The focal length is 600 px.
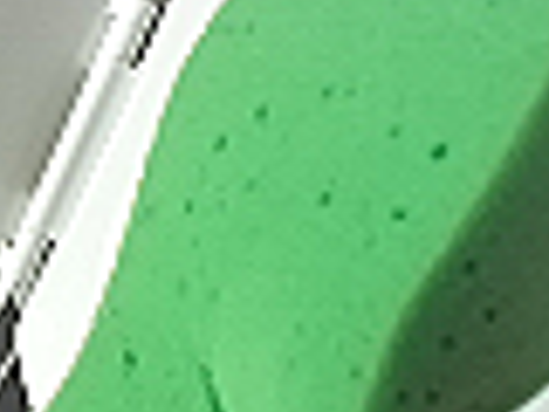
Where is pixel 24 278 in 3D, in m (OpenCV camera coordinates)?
(-0.171, 0.049, 0.392)

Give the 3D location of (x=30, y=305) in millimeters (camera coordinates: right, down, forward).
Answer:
(-169, 69, 398)

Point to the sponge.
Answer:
(380,209)

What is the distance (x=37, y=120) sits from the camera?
37.1 centimetres

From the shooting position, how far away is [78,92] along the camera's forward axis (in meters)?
0.38

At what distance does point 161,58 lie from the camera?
372mm

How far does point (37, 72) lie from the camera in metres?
0.36

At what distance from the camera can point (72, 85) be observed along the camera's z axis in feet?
1.23

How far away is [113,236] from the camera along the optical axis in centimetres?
37.8

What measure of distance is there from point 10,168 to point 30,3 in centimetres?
10.4

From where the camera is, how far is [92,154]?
1.246 feet

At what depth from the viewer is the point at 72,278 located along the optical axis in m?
0.38
